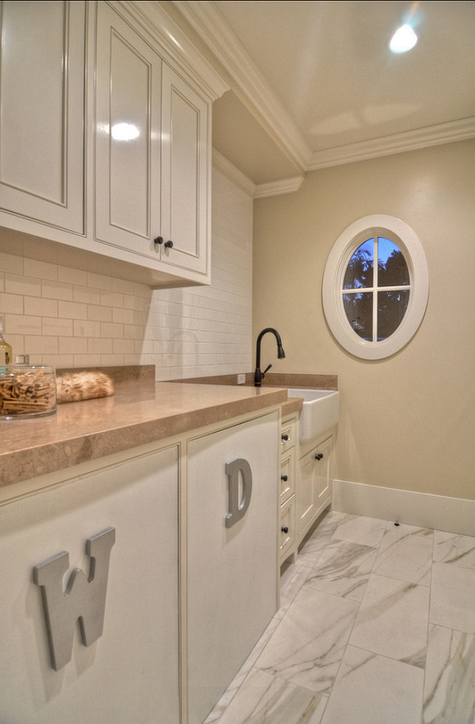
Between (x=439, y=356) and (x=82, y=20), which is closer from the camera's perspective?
(x=82, y=20)

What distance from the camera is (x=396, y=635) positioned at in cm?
150

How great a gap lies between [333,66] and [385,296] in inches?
83.9

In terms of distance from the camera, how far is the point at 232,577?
1.24 metres

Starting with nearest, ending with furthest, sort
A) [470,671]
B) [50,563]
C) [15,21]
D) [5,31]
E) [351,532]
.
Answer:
[15,21] < [50,563] < [5,31] < [470,671] < [351,532]

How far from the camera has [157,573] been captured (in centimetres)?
92

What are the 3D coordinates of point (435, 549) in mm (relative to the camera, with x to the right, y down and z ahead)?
(1088, 1029, 2166)

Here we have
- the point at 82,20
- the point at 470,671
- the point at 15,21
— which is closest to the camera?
the point at 82,20

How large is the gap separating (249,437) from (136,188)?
91 centimetres

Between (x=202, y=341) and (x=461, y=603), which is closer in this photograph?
(x=461, y=603)

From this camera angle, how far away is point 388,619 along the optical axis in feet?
5.23

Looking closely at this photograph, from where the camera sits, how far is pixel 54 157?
3.35 feet

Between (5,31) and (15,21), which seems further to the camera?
(5,31)

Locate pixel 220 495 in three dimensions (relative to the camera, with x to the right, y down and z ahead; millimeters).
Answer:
(-52, 395, 1169)

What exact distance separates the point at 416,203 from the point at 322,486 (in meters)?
1.84

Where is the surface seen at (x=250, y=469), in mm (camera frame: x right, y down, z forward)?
(43, 360, 1322)

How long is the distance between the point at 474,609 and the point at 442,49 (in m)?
1.95

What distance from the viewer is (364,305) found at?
2.66m

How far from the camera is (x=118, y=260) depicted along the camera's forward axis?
1312 millimetres

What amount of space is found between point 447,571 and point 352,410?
1027mm

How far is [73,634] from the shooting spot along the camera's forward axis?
70 centimetres

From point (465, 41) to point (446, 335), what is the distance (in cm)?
218

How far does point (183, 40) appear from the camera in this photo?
4.40 ft
